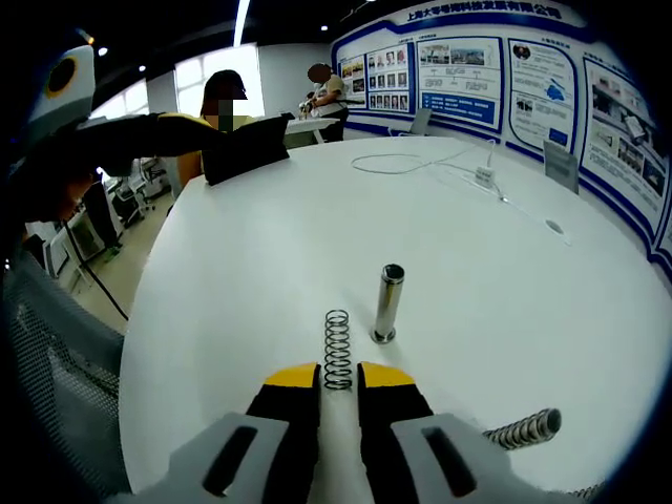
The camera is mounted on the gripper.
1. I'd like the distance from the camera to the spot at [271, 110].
140.6 in
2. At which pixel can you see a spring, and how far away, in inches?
[338, 349], 5.2 in
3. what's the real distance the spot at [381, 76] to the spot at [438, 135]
55.3 in
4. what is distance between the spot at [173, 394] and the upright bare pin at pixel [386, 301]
6.3 in
